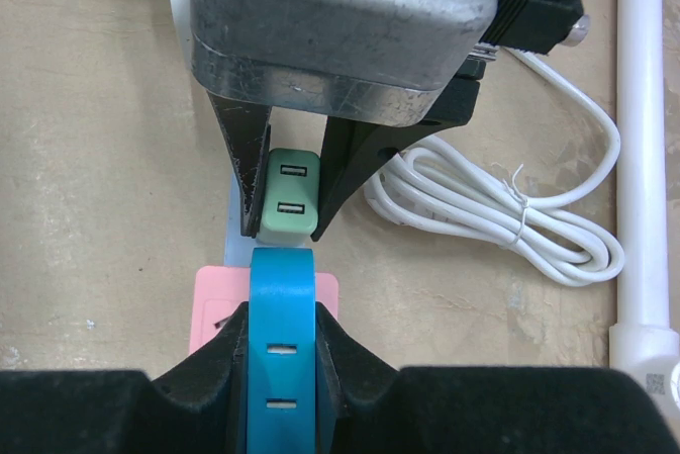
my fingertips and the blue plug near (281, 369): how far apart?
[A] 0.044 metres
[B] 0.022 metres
[A] 0.044 metres

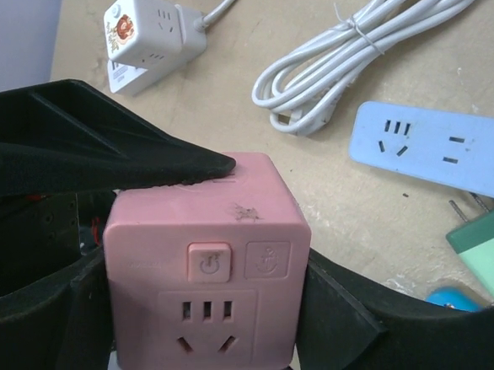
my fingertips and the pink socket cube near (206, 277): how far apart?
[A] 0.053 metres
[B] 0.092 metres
[A] 0.053 metres

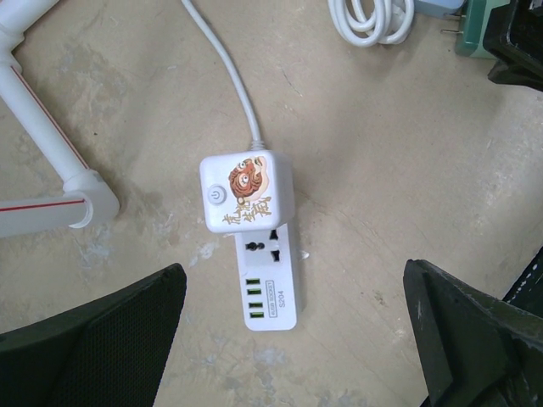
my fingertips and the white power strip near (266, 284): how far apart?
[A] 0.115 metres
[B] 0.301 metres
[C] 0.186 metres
[C] 0.186 metres

